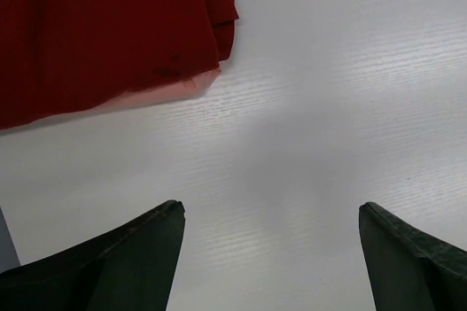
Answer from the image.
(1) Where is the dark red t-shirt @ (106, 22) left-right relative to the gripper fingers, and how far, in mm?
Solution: left: 114
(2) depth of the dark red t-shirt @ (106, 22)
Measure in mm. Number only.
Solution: 231
